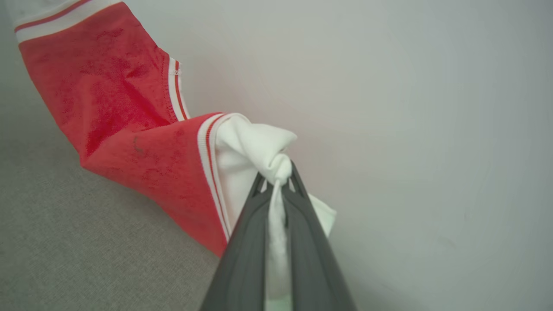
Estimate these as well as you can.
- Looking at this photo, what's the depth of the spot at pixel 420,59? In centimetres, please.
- roughly 23.3 cm
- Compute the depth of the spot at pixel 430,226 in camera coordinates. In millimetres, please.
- roughly 317 mm
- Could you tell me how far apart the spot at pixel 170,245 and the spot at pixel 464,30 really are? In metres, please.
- roughly 0.384 m
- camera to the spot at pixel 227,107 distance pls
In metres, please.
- roughly 0.404 m
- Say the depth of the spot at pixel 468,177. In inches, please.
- roughly 10.3 in
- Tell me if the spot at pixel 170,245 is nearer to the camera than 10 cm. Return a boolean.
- false
